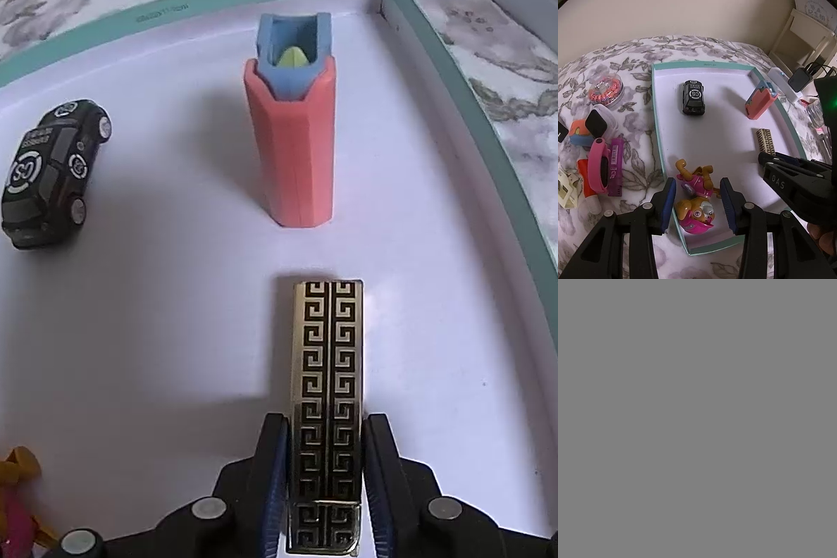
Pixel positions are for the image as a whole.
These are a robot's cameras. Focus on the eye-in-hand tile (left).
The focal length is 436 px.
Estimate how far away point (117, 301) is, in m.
0.15
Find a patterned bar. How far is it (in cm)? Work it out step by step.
Position in the image: (327, 352)
Edges: (288, 416), (362, 418)
Apparent span = √((362 - 288)² + (418 - 416)²) = 74 px
Real span ≈ 2.0 cm
Distance from the camera = focal length × real span / apparent span = 436 × 2.0 / 74 = 11.8 cm
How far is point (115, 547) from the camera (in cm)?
7.0
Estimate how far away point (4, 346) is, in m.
0.14
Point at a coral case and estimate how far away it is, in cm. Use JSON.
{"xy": [295, 141], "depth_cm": 10.2}
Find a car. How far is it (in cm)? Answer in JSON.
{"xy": [52, 172], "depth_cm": 13.6}
